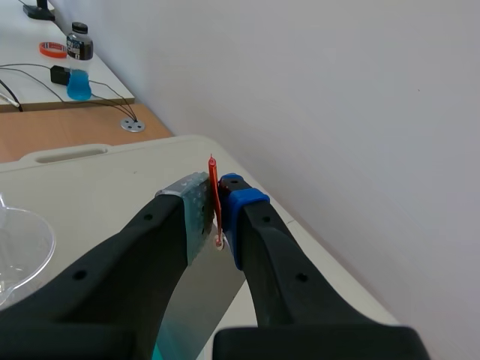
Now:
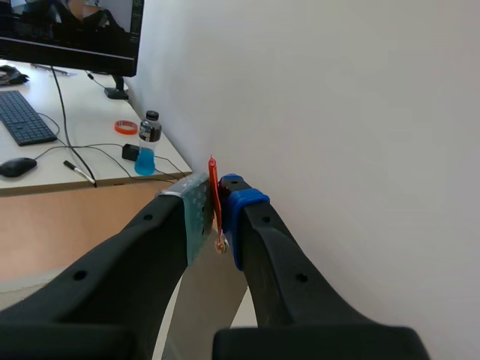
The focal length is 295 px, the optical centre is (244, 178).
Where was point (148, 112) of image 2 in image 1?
[74, 24]
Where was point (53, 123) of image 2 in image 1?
out of view
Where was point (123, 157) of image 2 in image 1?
[52, 80]
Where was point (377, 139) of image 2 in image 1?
[317, 38]
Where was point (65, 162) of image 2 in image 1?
out of view
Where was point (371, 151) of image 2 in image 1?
[311, 52]
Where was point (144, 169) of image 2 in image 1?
[78, 93]
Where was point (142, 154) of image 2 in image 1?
[74, 77]
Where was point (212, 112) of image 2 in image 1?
[150, 27]
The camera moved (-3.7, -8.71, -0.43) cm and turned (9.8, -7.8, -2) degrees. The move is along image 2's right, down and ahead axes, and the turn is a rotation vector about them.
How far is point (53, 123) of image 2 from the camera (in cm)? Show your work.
Match in image 1: out of view, so can't triangulate
Estimated depth ~ 110.5 cm
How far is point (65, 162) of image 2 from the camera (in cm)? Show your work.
Match in image 1: out of view, so can't triangulate
Estimated depth ~ 93.2 cm
